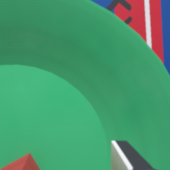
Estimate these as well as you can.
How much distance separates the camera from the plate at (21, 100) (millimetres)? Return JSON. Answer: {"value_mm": 155}
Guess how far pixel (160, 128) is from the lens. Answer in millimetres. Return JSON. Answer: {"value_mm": 151}
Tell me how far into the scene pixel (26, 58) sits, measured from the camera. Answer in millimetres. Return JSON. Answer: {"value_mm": 149}
